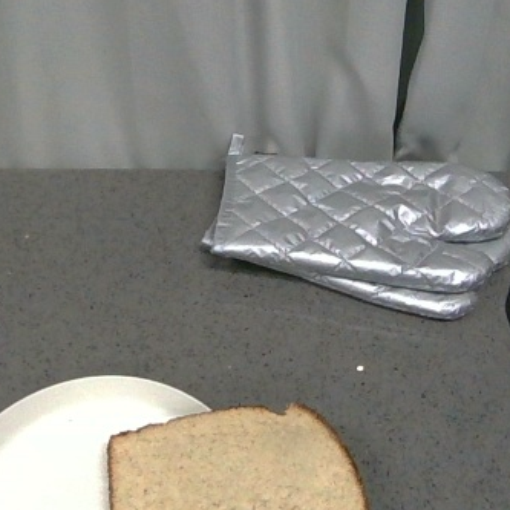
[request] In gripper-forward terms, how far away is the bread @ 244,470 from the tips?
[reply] 12.8cm
